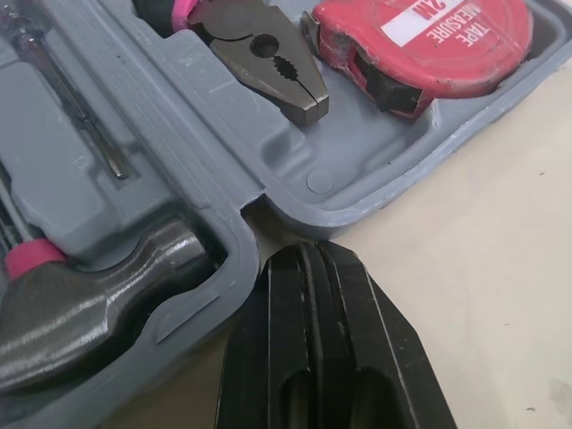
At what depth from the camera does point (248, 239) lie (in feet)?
0.254

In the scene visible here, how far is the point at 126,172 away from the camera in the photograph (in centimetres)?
9.0

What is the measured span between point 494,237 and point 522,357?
0.034 metres

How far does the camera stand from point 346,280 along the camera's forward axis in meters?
0.070

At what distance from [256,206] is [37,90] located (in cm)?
7.2

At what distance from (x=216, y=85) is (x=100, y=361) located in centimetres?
7.4

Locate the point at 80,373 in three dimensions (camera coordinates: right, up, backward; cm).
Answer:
(-4.0, -3.1, -6.8)

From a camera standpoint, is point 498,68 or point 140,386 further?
point 498,68

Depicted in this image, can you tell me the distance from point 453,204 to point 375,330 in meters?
0.067

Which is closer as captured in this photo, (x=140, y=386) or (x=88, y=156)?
(x=140, y=386)

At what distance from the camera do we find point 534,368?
92 mm

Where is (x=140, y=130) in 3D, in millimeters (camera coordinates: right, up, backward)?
(-37, 22, -90)

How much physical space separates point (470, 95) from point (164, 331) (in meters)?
0.101

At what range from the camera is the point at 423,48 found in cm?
10.4

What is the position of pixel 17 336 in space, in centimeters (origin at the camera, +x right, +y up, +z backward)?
(-5.5, -2.5, -7.2)

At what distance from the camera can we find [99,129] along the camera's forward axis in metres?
0.095

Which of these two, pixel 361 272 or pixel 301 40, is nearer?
pixel 361 272

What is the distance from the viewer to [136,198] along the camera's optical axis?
0.088m

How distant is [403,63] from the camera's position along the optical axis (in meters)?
0.102

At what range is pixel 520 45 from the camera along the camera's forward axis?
10.3 centimetres
